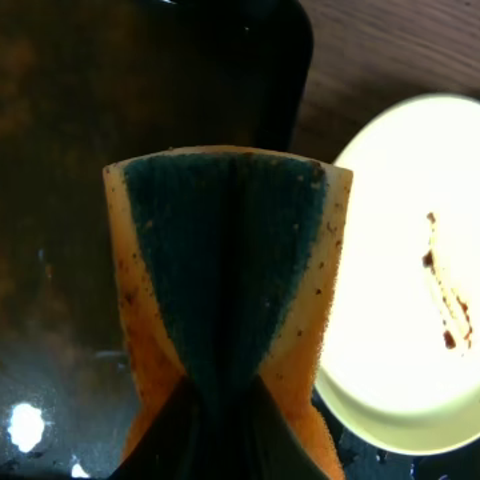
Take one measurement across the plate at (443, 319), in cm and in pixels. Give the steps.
Actual size ≈ 19.5 cm
Edge pixels: (427, 454), (459, 97)
Size in the image = √((459 - 427)² + (454 - 97)²) = 358 px
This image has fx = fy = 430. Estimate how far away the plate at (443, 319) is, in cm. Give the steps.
Distance = focal length · actual size / size in the image = 430 · 19.5 / 358 = 23.4 cm
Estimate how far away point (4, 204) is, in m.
0.21
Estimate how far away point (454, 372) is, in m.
0.25
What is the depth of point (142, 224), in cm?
8.3
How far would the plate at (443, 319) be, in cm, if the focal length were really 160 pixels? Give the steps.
Distance = focal length · actual size / size in the image = 160 · 19.5 / 358 = 8.7 cm
